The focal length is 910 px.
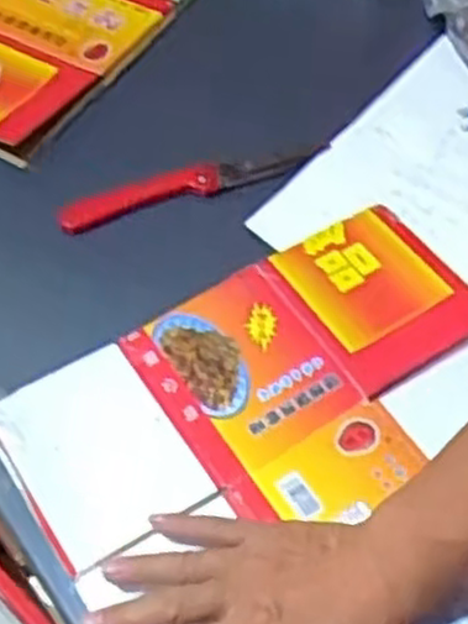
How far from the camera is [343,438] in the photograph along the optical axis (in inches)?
21.47

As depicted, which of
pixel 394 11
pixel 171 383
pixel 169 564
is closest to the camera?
pixel 169 564

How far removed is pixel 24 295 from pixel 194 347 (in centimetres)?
13.7

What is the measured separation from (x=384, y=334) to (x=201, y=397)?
0.125m

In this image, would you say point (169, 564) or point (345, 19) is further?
point (345, 19)

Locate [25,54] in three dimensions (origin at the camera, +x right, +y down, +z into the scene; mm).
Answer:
(-170, -207, 775)

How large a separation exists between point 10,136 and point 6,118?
0.016 m

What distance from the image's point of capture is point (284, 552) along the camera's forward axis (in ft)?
1.545

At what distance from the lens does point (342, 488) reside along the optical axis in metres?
0.527

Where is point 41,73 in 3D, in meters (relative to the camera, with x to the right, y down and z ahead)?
(-0.156, -0.190, 0.764)

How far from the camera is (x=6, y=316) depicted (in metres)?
0.632

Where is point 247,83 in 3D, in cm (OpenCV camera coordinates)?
(1.2, -19.6, 82.2)

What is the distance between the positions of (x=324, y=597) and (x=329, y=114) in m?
0.496

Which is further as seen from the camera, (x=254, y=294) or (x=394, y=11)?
(x=394, y=11)

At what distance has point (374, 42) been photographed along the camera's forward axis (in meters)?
0.832

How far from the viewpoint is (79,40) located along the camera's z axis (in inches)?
30.48

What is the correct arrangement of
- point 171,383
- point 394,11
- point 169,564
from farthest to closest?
point 394,11 > point 171,383 > point 169,564

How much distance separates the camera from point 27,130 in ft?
2.345

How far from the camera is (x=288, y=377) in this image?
0.574m

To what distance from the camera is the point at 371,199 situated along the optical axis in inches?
27.05

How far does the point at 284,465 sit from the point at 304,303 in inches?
4.75

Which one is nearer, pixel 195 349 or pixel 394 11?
pixel 195 349

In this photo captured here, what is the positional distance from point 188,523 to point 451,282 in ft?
0.806
